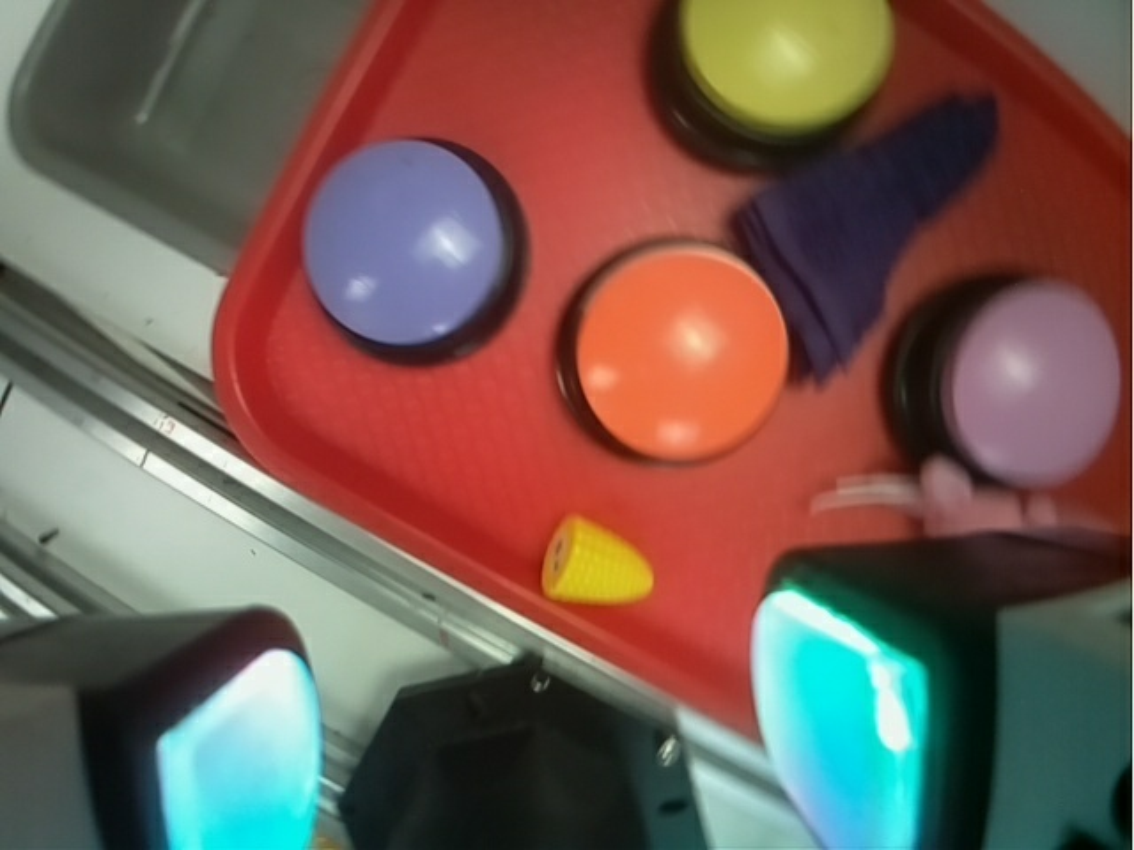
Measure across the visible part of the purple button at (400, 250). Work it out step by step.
Actual size: about 8.0 cm
Edges: (303, 250), (523, 250)
Size in the image = 523 - 303 = 220 px
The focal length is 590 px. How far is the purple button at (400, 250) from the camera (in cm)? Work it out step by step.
Depth = focal length * actual size / size in the image = 590 * 8.0 / 220 = 21.5 cm
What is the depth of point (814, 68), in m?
0.182
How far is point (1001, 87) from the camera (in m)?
0.204
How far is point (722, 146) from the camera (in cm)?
21.0
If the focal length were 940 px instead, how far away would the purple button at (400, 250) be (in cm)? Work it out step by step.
Depth = focal length * actual size / size in the image = 940 * 8.0 / 220 = 34.2 cm
